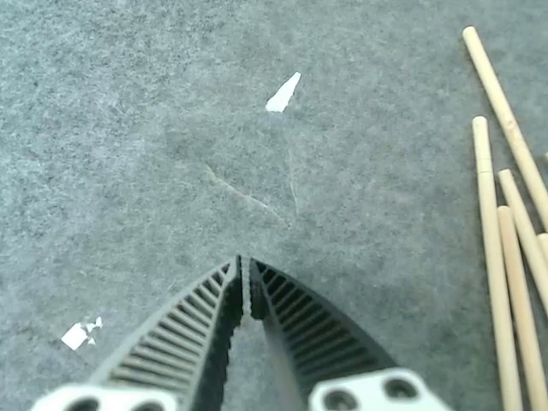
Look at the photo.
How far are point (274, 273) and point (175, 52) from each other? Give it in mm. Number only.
123
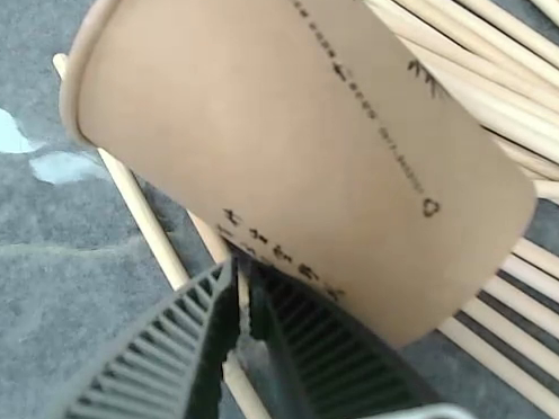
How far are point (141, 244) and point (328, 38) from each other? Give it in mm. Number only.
93
